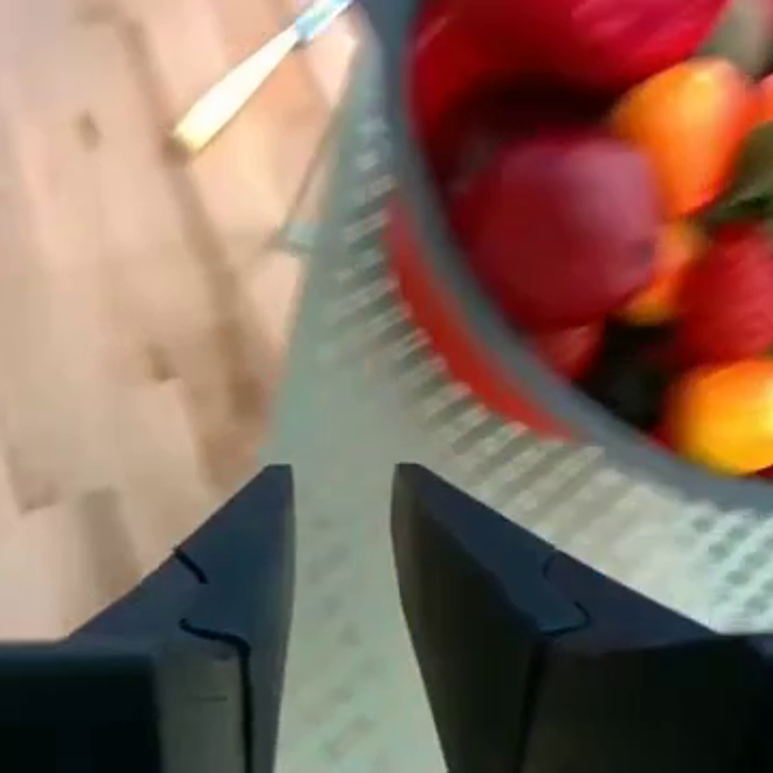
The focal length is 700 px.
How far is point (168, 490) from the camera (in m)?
0.346
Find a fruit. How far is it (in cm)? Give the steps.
Position in the image: (679, 114)
Endpoints: (662, 74), (725, 179)
Size in the image = sqrt((725 - 662)**2 + (179 - 74)**2) = 122 px
Real size ~ 3.0 cm
Distance = focal length * real size / size in the image = 700 * 3.0 / 122 = 17.2 cm
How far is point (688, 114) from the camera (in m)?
0.160
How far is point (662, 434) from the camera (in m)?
0.169
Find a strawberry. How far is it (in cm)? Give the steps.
Position in the image: (737, 303)
Endpoints: (720, 233), (745, 358)
Size in the image = sqrt((745 - 720)**2 + (358 - 233)**2) = 127 px
Real size ~ 3.1 cm
Distance = focal length * real size / size in the image = 700 * 3.1 / 127 = 17.1 cm
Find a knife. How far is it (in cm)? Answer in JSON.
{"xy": [222, 99], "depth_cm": 40.9}
